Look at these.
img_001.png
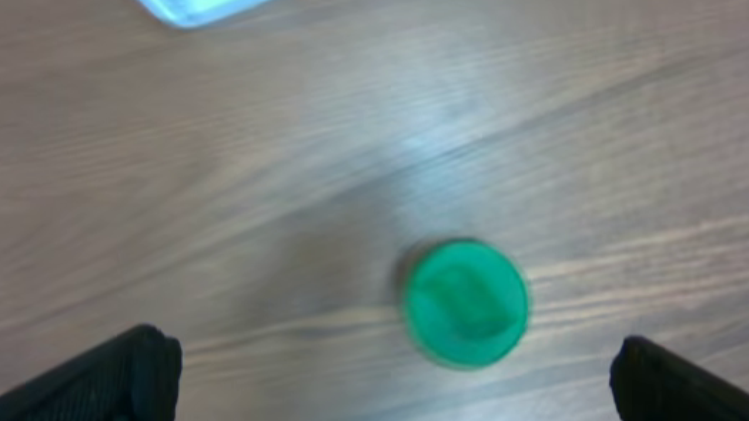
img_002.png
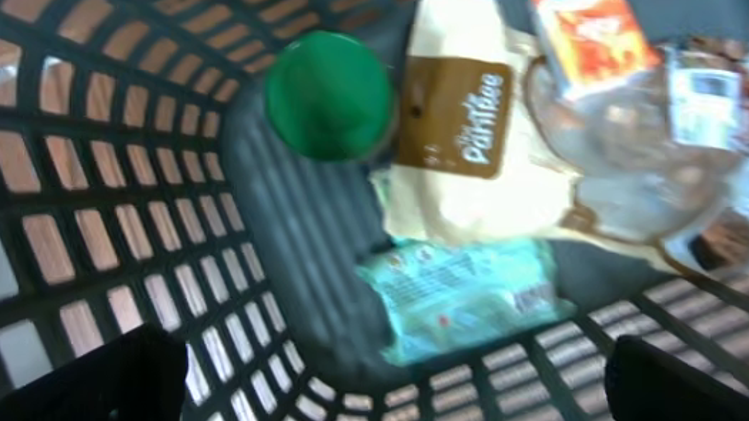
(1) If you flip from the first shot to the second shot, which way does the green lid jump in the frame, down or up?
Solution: up
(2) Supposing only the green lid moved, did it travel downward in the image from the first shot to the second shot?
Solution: no
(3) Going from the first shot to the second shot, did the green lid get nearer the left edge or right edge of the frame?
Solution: left edge
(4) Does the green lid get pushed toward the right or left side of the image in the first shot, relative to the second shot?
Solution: right
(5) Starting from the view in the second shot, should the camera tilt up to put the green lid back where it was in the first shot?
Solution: yes
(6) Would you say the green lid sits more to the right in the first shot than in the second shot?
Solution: yes
